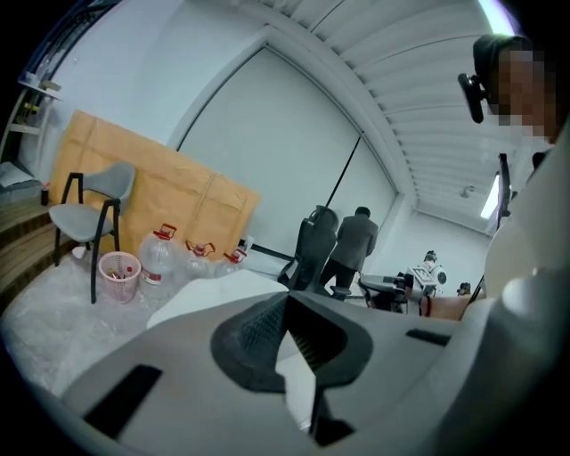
the surface at (313, 202) camera distance	1.43 meters
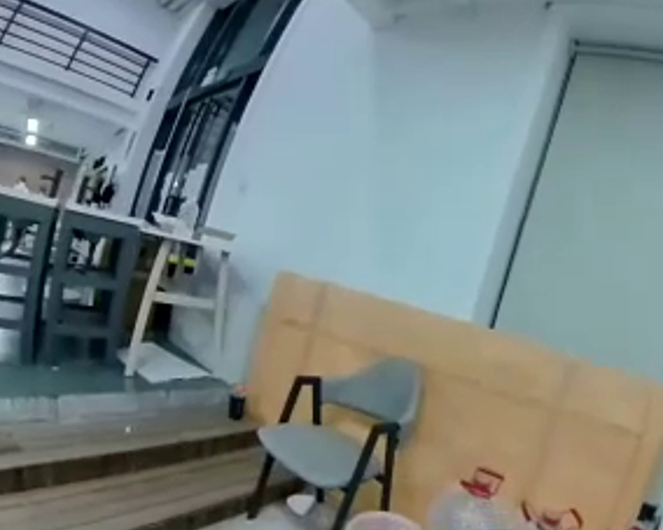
the grey chair @ (318, 451) camera distance	1.02 meters
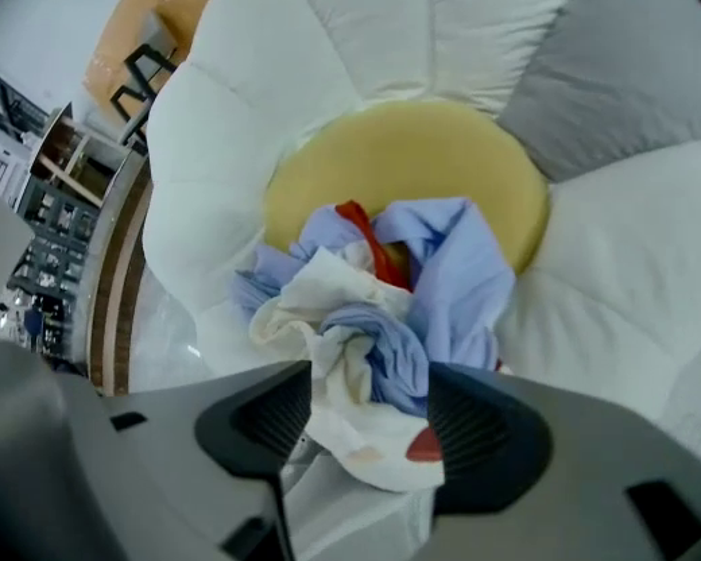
the surface at (401, 82) camera distance	0.19 meters
